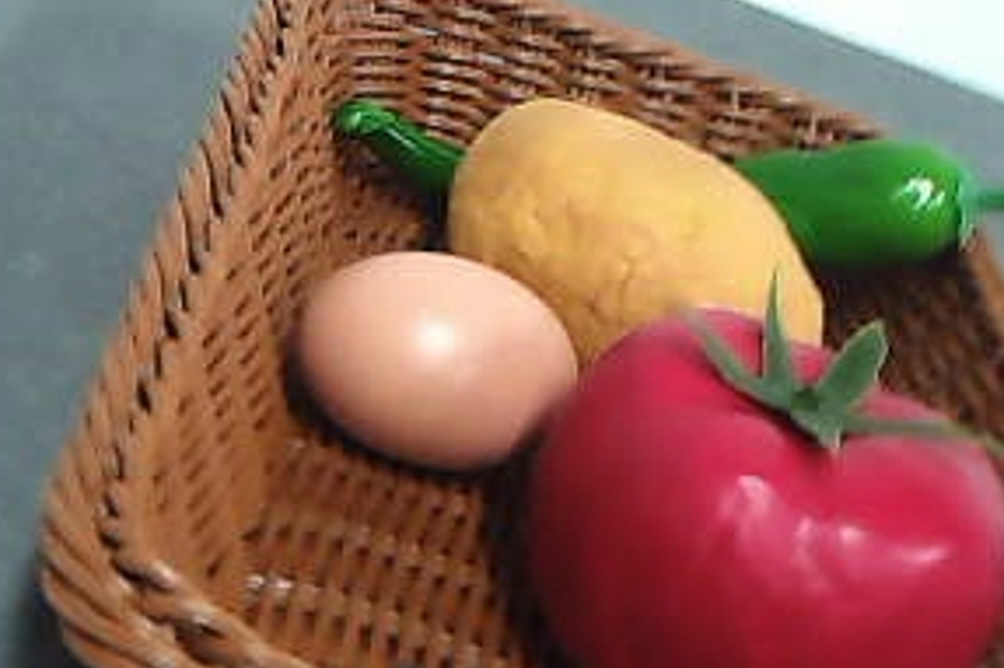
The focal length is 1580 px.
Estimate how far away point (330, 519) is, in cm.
31.5
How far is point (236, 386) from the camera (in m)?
0.29
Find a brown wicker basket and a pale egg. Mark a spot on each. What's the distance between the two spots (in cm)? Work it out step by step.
Brown wicker basket: pixel (236, 299), depth ≈ 29.3 cm
Pale egg: pixel (435, 358), depth ≈ 31.4 cm
Difference across the image ≈ 3.9 cm
Depth difference = 31.4 - 29.3 = 2.1 cm
Total distance = √(difference across the image² + depth difference²) = √(3.9² + 2.1²) = 4.4 cm
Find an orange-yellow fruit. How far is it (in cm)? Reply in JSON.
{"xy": [631, 222], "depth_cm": 34.9}
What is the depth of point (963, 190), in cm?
40.3
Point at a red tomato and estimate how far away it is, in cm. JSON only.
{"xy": [771, 547], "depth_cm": 25.5}
